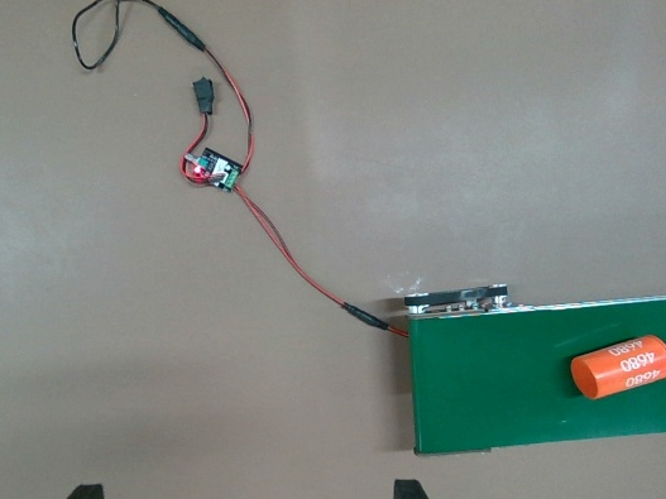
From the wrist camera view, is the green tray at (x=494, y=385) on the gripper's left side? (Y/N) N.
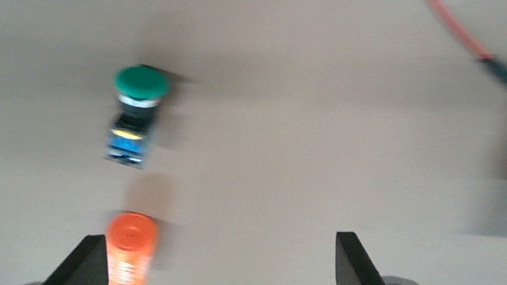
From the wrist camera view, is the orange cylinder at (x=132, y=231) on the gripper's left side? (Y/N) Y.
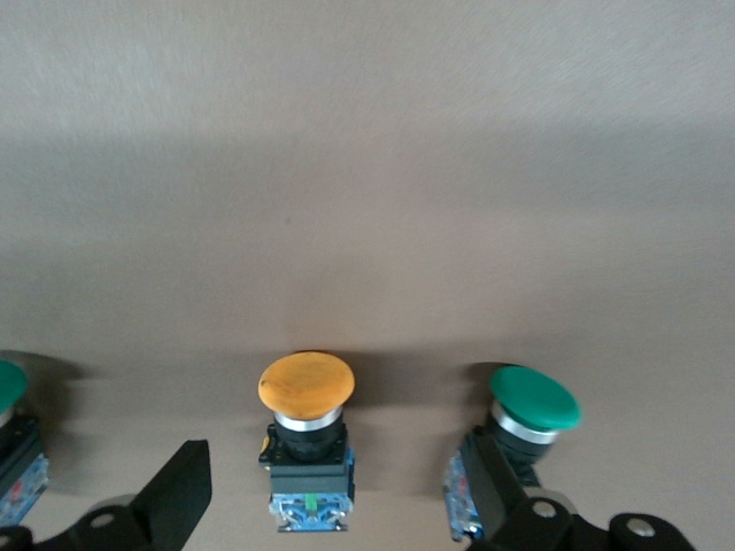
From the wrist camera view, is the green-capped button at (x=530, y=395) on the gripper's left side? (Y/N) N.
